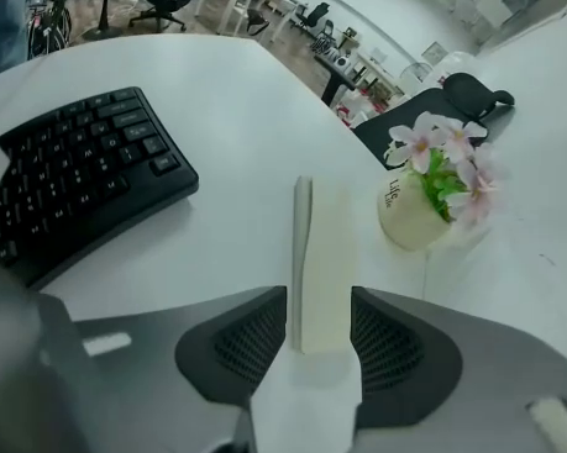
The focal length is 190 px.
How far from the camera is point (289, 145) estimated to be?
226mm

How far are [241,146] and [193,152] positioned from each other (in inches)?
2.05

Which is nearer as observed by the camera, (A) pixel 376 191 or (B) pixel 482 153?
(B) pixel 482 153

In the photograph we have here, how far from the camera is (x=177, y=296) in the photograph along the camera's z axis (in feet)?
0.383

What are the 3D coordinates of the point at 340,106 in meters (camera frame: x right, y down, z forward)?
(0.604, -1.338, 1.747)

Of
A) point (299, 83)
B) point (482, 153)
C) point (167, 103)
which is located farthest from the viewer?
point (299, 83)

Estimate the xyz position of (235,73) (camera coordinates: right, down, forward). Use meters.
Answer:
(-0.087, -0.237, 0.238)

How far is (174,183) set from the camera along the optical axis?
122mm

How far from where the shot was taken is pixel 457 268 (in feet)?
0.665

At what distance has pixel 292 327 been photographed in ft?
0.468

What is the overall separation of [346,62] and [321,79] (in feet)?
3.763

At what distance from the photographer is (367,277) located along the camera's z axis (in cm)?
19.7

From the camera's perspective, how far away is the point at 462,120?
13.55 inches

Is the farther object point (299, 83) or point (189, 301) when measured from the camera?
point (299, 83)

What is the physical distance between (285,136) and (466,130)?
21.6cm

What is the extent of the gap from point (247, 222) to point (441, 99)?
34.32 inches

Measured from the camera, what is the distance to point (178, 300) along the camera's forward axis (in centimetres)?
11.6

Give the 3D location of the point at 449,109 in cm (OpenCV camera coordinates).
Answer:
(57.5, -40.4, 41.5)

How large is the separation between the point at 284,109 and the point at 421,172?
0.219 m

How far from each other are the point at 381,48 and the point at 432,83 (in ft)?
15.084

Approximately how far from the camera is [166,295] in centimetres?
11.4

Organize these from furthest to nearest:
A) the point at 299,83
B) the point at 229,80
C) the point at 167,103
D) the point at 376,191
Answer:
the point at 299,83 > the point at 376,191 > the point at 229,80 > the point at 167,103
